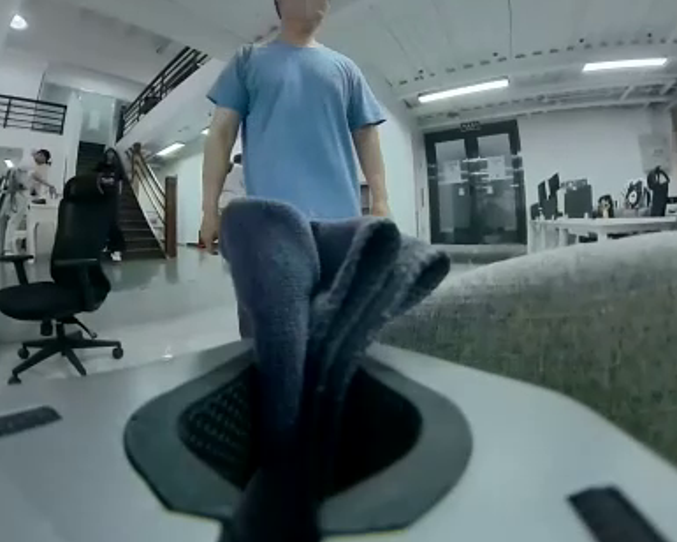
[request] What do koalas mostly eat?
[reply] Koalas mostly eat eucalyptus leaves.
[request] Give the depth of the blue shirt at <296, 134> relative to the camera.
[reply] 0.66 m.
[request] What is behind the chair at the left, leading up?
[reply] It is a staircase with a railing.
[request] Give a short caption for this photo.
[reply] A robot's-eye view of a gray fabric item held up in front of a standing person in a bright office.
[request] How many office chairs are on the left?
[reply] One office chair
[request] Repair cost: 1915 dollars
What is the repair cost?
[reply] 1915 dollars
[request] What is the distance between the camera and the surface at <414, 30>?
[reply] 2.13 m.
